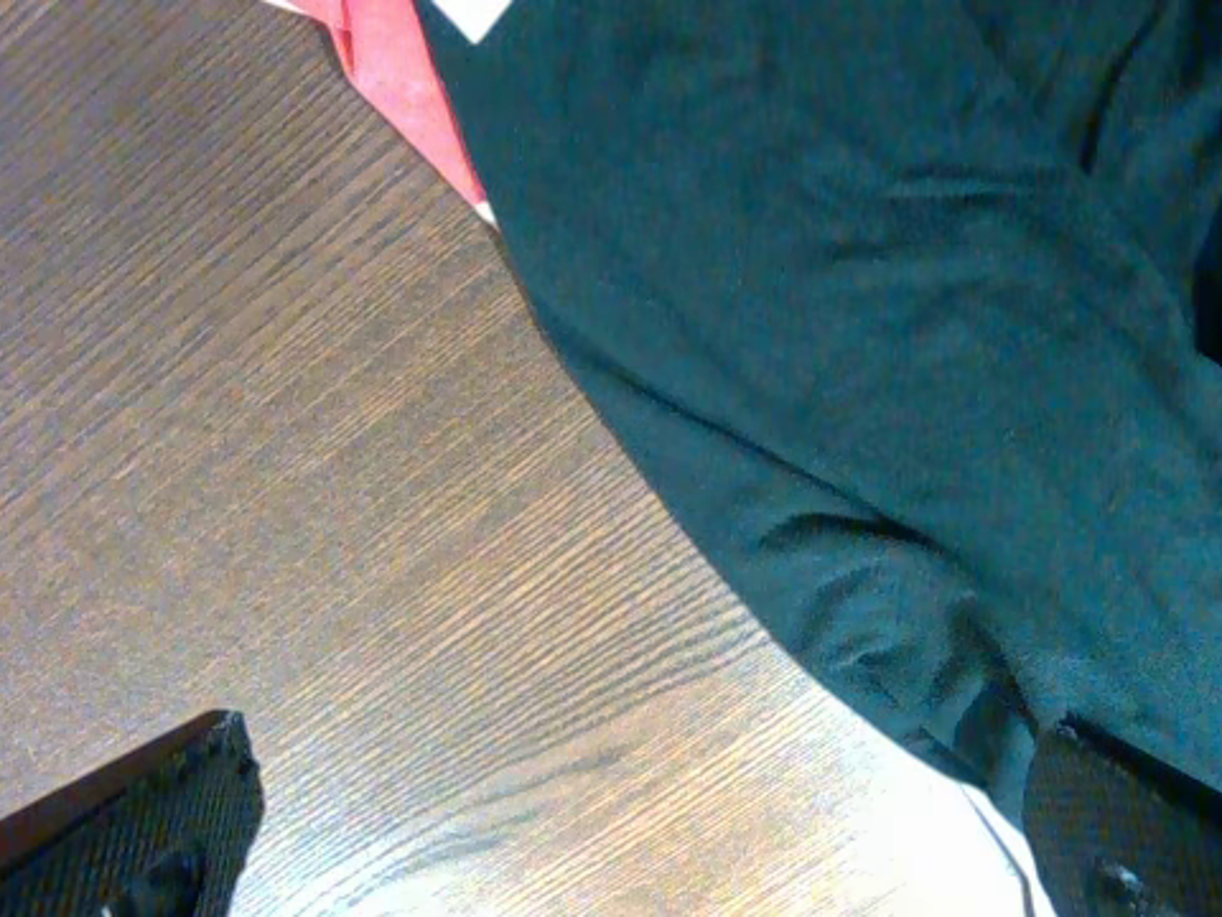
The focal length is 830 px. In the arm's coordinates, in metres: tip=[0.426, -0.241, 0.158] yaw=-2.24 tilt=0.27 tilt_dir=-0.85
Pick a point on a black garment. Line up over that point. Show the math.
Black garment: at (981, 291)
Where the gripper would land: (618, 481)
Gap right in the picture ≈ 0.107 m
Gap up in the picture ≈ 0.059 m
Picture right, in the arm's axes = (cos(yaw), sin(yaw)) = (cos(-2.24), sin(-2.24)) = (-0.620, -0.784)
Picture up, in the arm's axes = (-sin(yaw), cos(yaw)) = (0.784, -0.620)
Move = gap right × picture right + gap up × picture up = 0.107 × (-0.620, -0.784) + 0.059 × (0.784, -0.620) = (-0.020, -0.120) m
Goal = tip + move = (0.426, -0.241) + (-0.020, -0.120) = (0.406, -0.361) m
Length of the move = √((-0.020)² + (-0.120)²) = 0.122 m
Lined up already (within 0.02 m)? 0.122 ≥ 0.02, so no
